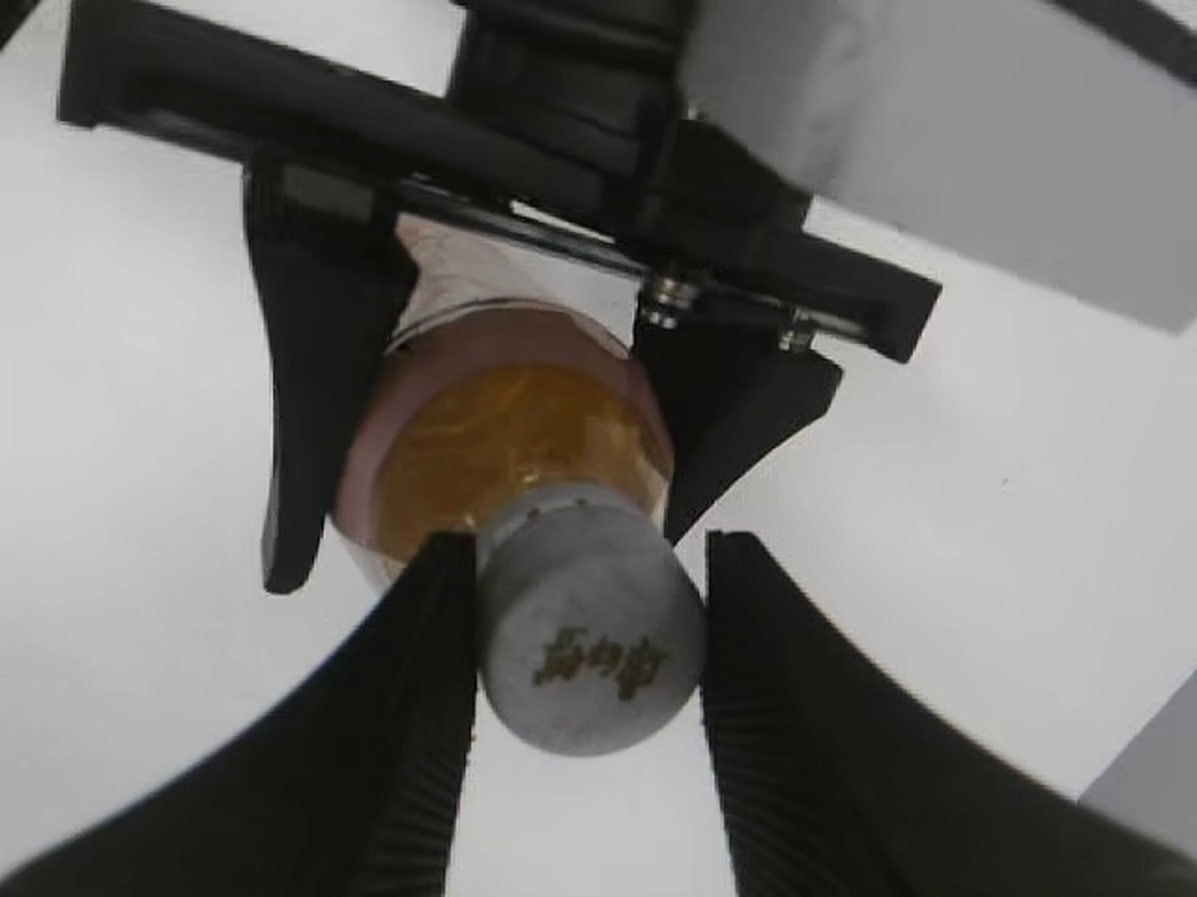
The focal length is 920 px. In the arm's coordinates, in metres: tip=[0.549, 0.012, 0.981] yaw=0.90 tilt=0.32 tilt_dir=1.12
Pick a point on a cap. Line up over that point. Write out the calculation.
Cap: pixel (591, 640)
Where the gripper would land: (594, 607)
Gap right in the image: about -0.005 m
Gap up in the image: about 0.003 m
Image right, in the arm's axes = (cos(yaw), sin(yaw)) = (cos(0.90), sin(0.90)) = (0.622, 0.783)
Image up, in the arm's axes = (-sin(yaw), cos(yaw)) = (-0.783, 0.622)
Move = gap right * image right + gap up * image up = -0.005 * (0.622, 0.783) + 0.003 * (-0.783, 0.622) = (-0.005, -0.002) m
Goal = tip + move = (0.549, 0.012) + (-0.005, -0.002) = (0.544, 0.010) m
Distance to move = sqrt((-0.005)^2 + (-0.002)^2) = 0.005 m
Lined up before the move (within 0.02 m)? 0.005 < 0.02, so yes
